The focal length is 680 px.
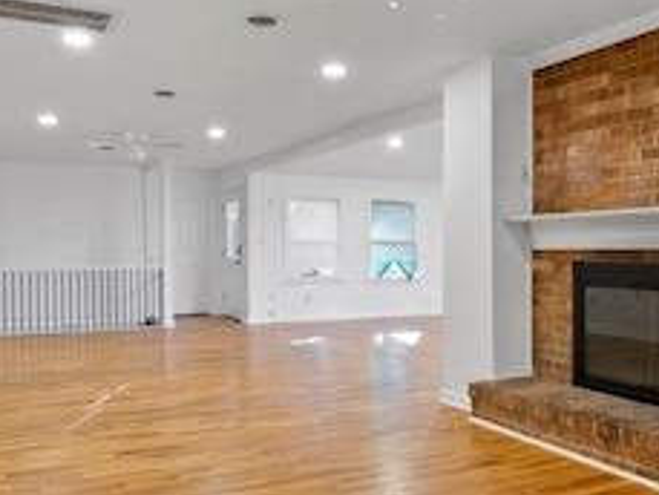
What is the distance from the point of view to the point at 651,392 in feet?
12.9

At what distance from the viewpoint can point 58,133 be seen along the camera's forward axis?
24.4 feet

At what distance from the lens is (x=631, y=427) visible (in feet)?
11.5

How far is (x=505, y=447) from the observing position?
3939mm

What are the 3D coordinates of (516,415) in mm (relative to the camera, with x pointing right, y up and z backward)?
(1135, -1026, -4196)

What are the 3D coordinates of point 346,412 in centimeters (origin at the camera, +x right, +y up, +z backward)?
(11, -115, -475)

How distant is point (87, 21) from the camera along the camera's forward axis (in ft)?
12.3

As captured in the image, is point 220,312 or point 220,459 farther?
point 220,312

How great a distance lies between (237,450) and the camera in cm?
387

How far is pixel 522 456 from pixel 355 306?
7.12 metres

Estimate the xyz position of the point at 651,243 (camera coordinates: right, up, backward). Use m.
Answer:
(1.80, 0.03, -3.84)

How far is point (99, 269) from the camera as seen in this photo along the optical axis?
10.1 metres

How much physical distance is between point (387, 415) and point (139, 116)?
12.4ft

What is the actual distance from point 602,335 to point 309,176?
663cm

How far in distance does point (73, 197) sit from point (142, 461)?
7256mm

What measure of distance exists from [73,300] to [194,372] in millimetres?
4542

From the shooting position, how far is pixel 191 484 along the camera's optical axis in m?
3.31

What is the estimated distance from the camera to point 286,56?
4.45 m

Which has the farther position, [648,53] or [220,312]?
[220,312]

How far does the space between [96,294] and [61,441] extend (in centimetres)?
640
